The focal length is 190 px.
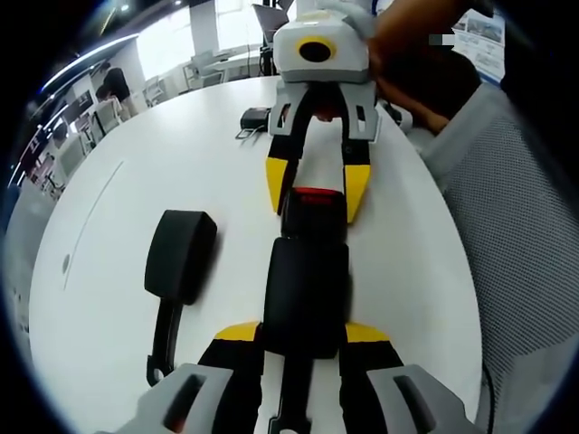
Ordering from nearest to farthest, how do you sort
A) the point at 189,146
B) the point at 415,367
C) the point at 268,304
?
the point at 415,367
the point at 268,304
the point at 189,146

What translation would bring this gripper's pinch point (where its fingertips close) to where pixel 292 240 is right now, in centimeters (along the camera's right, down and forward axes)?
(-0.7, -5.2, 1.3)

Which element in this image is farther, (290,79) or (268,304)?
(290,79)

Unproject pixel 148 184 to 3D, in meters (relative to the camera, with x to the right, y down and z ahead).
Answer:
(-0.209, -0.064, 0.204)

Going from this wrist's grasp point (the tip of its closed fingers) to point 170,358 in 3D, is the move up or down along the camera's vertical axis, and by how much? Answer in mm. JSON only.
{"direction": "down", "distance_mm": 40}

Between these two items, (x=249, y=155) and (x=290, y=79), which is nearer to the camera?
(x=290, y=79)

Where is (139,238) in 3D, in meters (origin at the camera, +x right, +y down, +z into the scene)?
(-0.174, 0.008, 0.158)

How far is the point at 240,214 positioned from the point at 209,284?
6.8cm

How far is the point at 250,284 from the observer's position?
135 mm

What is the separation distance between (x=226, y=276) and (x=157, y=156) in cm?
26.2

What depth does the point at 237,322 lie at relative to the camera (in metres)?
0.120

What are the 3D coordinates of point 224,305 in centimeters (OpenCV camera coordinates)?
(-5.4, 5.5, 12.6)

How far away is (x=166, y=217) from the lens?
0.133 m

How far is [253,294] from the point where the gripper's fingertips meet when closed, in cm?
4.1

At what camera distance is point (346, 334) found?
3.50 inches

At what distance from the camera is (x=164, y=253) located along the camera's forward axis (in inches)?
4.69

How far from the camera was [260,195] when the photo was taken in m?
0.180

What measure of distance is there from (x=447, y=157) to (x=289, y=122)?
22.1 cm

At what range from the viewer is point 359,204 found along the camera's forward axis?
0.565 feet

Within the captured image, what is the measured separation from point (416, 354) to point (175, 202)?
270mm

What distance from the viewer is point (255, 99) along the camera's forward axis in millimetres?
338

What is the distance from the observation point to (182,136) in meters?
0.267

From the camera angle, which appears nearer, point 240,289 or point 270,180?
point 240,289

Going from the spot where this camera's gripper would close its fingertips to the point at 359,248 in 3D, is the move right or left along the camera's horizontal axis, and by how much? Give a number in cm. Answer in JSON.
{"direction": "right", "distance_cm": 4.7}

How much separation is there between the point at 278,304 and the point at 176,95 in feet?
16.540

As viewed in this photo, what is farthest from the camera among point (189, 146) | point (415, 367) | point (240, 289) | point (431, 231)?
point (189, 146)
